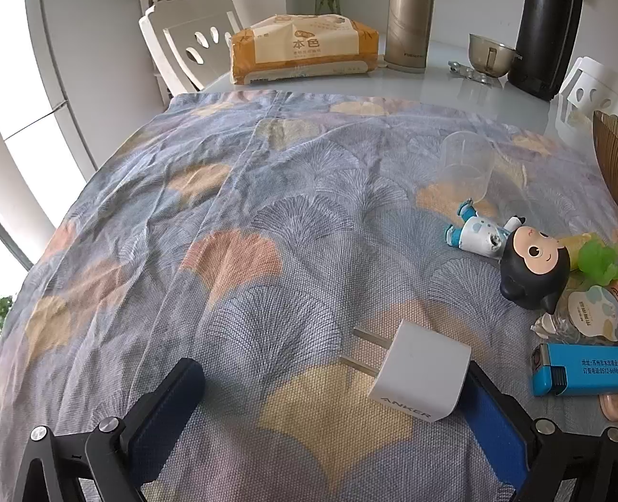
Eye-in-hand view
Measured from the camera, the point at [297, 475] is 8.0 cm away.
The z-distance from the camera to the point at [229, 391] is 10.2 cm.
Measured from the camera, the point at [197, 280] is 13.8 cm away.
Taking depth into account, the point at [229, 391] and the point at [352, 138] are 19.7 cm apart.
